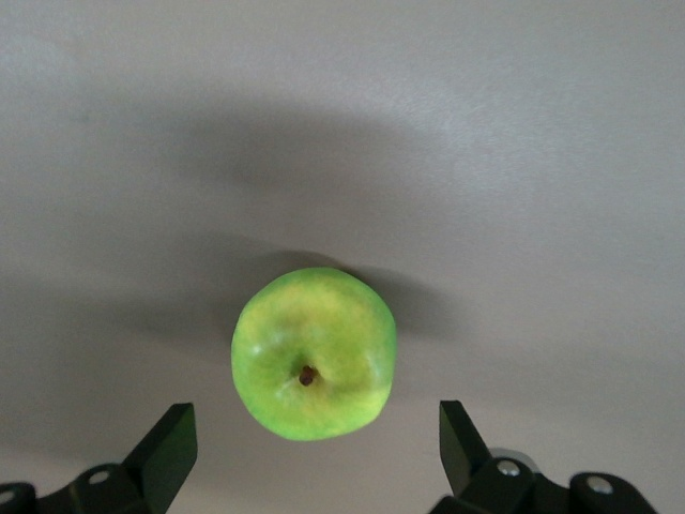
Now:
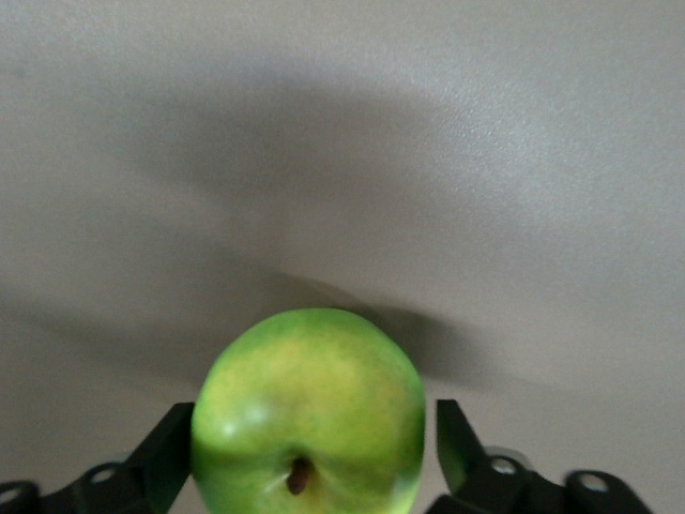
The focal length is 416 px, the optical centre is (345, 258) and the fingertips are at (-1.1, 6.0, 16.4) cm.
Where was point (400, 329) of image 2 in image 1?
[387, 290]
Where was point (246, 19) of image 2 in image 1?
[245, 66]
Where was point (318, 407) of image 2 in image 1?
[313, 322]
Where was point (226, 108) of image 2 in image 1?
[236, 131]
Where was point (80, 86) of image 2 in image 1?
[129, 124]
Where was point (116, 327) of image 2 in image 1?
[162, 301]
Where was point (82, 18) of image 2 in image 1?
[129, 77]
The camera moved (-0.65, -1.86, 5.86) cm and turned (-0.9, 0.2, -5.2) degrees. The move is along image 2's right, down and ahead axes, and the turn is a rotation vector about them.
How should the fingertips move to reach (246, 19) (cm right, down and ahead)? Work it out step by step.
Match in image 1: (245, 66)
Lens distortion: small
Without the rotation = (245, 66) rotated by (0.9, -0.2, 5.2) degrees = (261, 49)
Disparity in y = 49 - 19 = 30 px
Pixels from centre = 49 - 258 = -209 px
Depth = (focal length × move down - pixels from centre × move ahead) / disparity = (416 × (-1.86) - (-209) × 5.86) / 30 = (-773.76 - (-1224.74)) / 30 = 450.98 / 30 = 15.0 cm
Right of the camera ≈ -3.6 cm
Down from the camera ≈ -8.8 cm
From the fingertips = (right, down, depth) - fingertips = (-3.6, -8.8, 15.0) - (-1.1, 6.0, 16.4) = (-2.5, -14.8, -1.4) cm
Between the fingers? no
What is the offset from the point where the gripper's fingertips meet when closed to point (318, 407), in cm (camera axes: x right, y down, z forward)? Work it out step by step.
Match in image 1: (313, 322)
Lens distortion: small
Without the rotation = (313, 322) rotated by (0.9, -0.2, 5.2) degrees = (306, 312)
Disparity in y = 312 - 407 = -95 px
Pixels from centre = 312 - 258 = 54 px
Depth = (focal length × move down - pixels from centre × move ahead) / disparity = (416 × (-1.86) - 54 × 5.86) / (-95) = (-773.76 - 316.44) / (-95) = -1090.2 / (-95) = 11.5 cm
Right of the camera = (x - centre x) × depth / focal length = (318 - 345) × 11.5 / 416 = -0.7 cm
Down from the camera = (y - centre y) × depth / focal length = (407 - 258) × 11.5 / 416 = 4.1 cm
From the fingertips = (right, down, depth) - fingertips = (-0.7, 4.1, 11.5) - (-1.1, 6.0, 16.4) = (0.4, -1.9, -4.9) cm
Between the fingers? no
